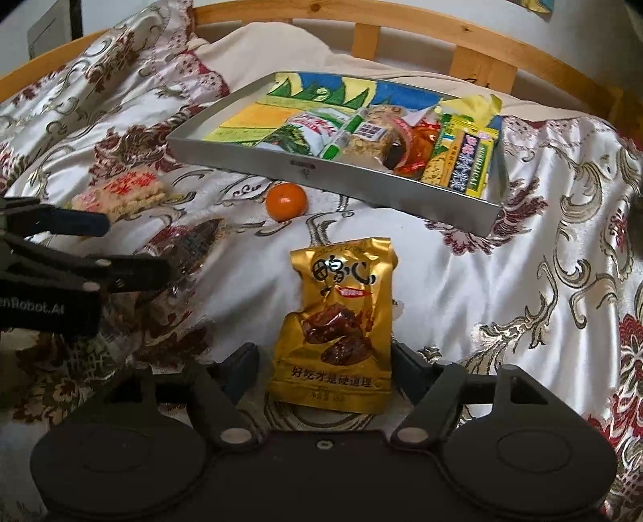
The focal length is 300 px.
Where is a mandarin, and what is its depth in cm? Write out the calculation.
Location: (286, 200)
Endpoints: (265, 207), (306, 195)
Size in pixels = √((306 - 265)² + (207 - 195)²) = 43 px
Actual size ≈ 3.4 cm
Depth = focal length · actual size / size in pixels = 300 · 3.4 / 43 = 23.7 cm
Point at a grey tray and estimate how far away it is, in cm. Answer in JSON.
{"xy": [240, 155], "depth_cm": 26.8}
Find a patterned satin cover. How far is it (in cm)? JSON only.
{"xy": [502, 301], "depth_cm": 17.1}
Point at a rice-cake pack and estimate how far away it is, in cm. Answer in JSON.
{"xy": [120, 190], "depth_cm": 23.2}
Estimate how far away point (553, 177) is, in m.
0.236
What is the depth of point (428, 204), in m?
0.223
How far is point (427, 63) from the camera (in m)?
0.431
